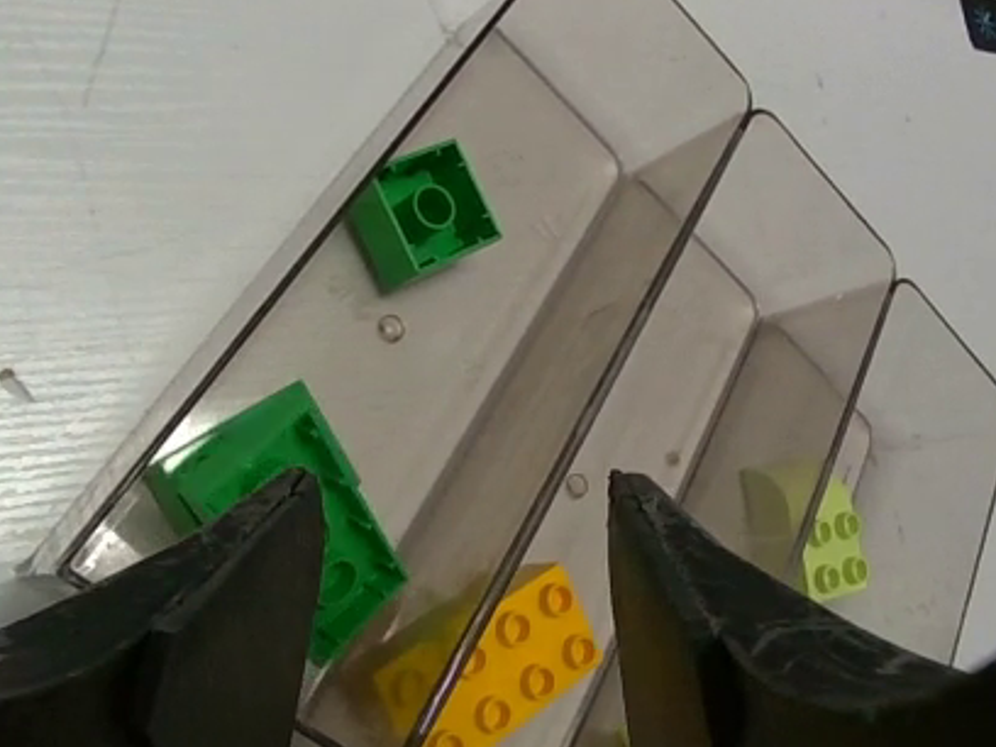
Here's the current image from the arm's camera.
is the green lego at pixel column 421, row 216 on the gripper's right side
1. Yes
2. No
2
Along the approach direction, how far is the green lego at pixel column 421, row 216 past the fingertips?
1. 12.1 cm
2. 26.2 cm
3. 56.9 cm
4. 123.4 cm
1
